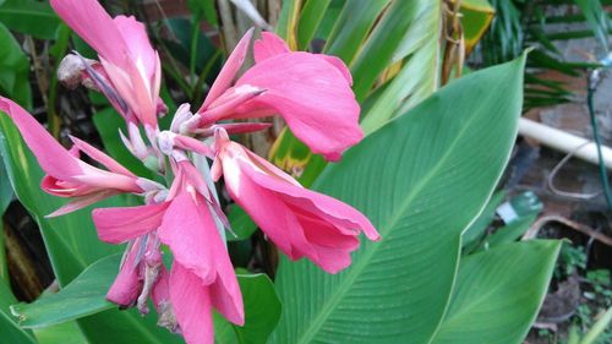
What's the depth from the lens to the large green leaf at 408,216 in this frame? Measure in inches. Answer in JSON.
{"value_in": 30.0}

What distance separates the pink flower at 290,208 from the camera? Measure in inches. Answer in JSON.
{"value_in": 17.7}

